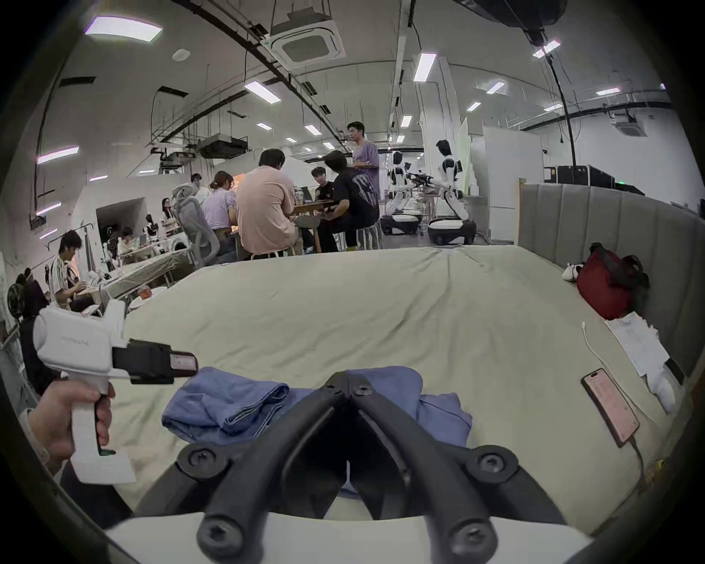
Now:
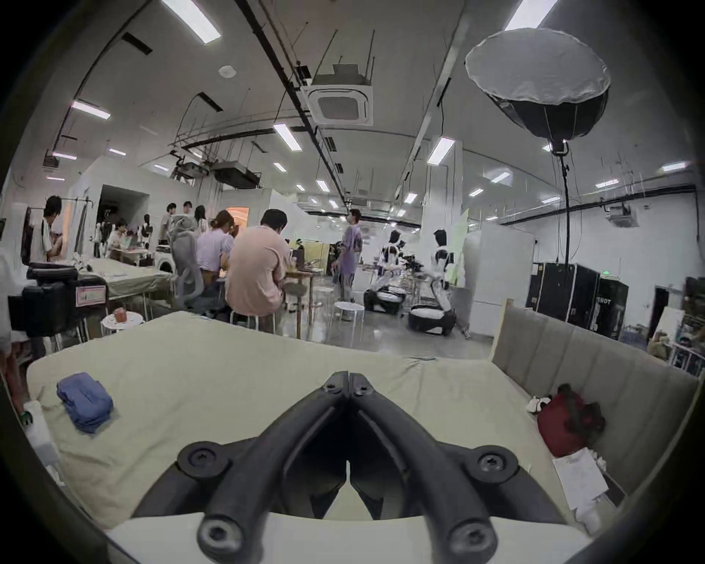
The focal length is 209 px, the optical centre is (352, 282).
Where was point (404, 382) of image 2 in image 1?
[432, 263]
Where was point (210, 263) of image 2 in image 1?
[220, 221]
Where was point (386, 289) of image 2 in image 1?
[400, 212]
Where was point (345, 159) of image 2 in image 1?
[328, 99]
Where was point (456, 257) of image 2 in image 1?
[465, 165]
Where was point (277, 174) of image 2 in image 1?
[263, 134]
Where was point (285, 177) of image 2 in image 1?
[272, 135]
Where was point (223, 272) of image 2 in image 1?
[234, 227]
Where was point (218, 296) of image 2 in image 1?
[235, 248]
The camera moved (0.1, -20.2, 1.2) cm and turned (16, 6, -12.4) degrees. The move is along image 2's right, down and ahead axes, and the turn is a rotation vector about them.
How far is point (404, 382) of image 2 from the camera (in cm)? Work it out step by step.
Match in image 1: (432, 263)
Lens distortion: too large to triangulate
Depth ≈ 77.6 cm
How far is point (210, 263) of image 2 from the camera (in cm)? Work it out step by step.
Match in image 1: (220, 221)
Lens distortion: too large to triangulate
Depth ≈ 159.0 cm
